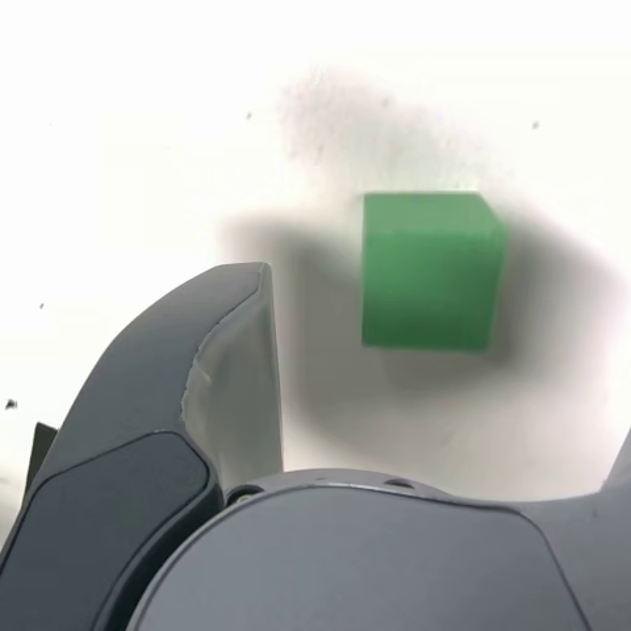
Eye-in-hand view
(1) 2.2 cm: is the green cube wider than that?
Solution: Yes.
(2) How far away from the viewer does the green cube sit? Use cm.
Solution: 15.3
